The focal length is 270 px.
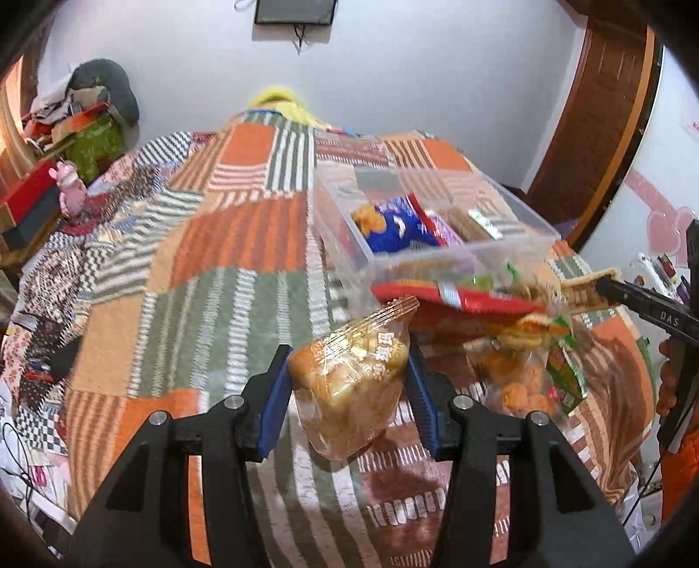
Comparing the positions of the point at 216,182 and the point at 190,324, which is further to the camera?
the point at 216,182

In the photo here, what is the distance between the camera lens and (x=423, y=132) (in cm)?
73.5

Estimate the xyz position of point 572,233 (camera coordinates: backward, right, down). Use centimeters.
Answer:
(-104.1, 117.1, -25.8)

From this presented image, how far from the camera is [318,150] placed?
1.837 ft

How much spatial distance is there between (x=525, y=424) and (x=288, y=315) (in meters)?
0.203

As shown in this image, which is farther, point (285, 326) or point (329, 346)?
point (285, 326)

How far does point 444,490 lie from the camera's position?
0.122 m

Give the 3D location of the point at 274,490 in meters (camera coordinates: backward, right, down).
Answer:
(-0.124, -0.047, 0.128)

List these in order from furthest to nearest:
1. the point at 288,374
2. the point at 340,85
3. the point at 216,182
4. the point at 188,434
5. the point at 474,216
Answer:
the point at 340,85
the point at 216,182
the point at 474,216
the point at 288,374
the point at 188,434

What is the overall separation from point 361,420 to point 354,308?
0.122 metres

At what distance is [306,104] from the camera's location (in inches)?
50.21

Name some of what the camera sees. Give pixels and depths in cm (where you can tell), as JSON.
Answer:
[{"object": "clear plastic bin", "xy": [516, 247]}, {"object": "green-edged bag", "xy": [564, 376], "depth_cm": 13.7}, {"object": "blue bag", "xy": [393, 227], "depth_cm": 25.1}, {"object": "wooden door", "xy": [603, 109]}, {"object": "red bag", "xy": [459, 302], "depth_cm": 12.1}]

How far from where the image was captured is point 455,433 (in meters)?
0.063

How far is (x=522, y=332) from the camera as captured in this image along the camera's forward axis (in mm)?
148

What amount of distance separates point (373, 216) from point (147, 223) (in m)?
0.376

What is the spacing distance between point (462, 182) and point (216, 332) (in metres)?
0.353

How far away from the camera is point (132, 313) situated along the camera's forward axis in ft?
0.758

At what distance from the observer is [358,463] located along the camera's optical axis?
14.4 cm
